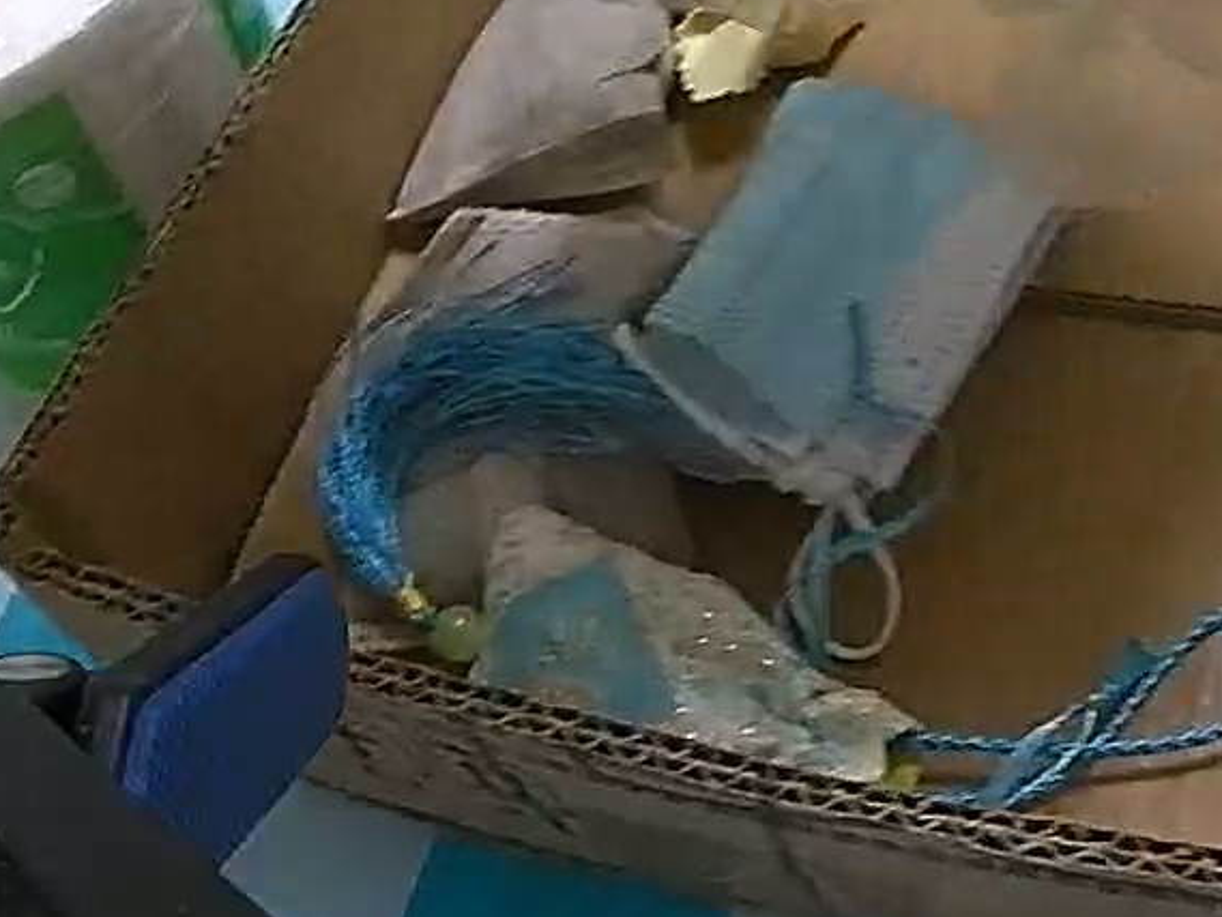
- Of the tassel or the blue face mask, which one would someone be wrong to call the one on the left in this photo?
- The blue face mask.
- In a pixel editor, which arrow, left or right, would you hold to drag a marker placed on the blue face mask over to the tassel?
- Left.
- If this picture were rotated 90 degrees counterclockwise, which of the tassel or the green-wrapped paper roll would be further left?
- The green-wrapped paper roll.
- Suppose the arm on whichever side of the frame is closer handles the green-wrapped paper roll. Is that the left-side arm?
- Yes.
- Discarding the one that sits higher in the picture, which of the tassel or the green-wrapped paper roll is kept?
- The tassel.
